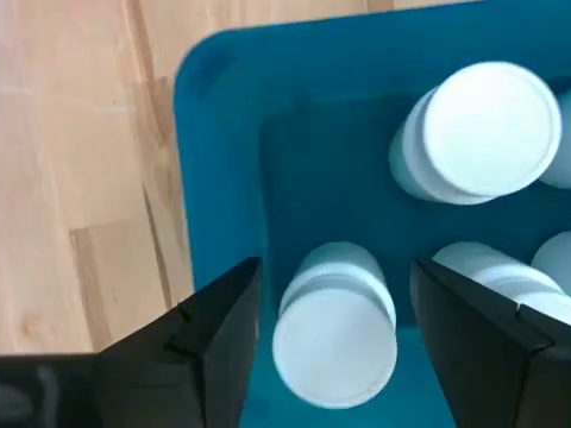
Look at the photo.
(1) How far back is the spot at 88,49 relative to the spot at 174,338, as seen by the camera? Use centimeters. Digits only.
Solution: 13.0
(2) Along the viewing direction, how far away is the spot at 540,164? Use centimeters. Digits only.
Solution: 9.9
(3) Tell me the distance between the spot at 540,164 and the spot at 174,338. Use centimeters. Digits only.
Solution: 9.9
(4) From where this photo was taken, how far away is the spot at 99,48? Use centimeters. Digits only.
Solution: 19.5
